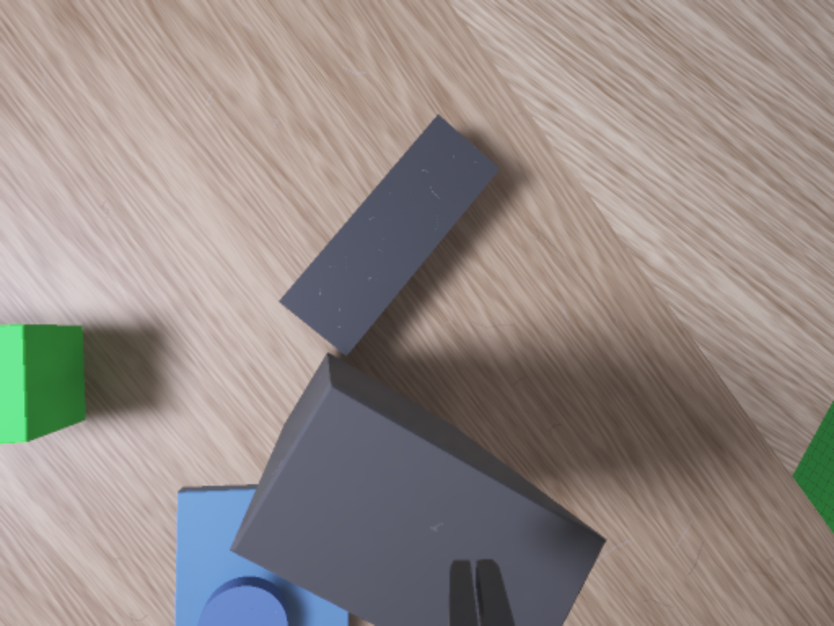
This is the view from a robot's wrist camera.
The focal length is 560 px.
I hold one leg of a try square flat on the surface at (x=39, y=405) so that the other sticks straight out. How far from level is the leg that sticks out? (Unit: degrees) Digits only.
0

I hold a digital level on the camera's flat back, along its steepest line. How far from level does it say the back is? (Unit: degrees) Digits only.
9

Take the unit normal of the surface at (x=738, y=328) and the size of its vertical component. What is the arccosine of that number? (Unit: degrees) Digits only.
0

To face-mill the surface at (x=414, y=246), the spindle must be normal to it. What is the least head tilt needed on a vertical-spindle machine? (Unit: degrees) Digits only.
0

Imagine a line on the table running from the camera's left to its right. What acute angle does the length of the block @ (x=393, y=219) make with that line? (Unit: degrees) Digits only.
51

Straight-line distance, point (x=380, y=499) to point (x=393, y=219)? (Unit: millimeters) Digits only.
144

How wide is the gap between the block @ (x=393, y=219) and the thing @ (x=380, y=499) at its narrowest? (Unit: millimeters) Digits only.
3

